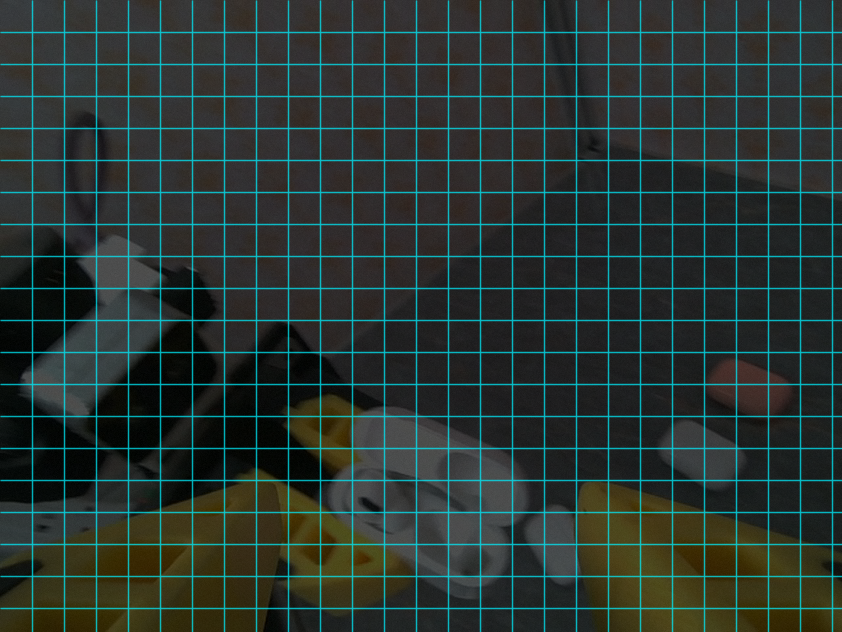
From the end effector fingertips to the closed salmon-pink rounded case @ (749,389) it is 441 millimeters.
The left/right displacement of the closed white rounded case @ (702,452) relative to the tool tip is 224 millimeters right.
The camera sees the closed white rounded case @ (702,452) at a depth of 416 millimeters.
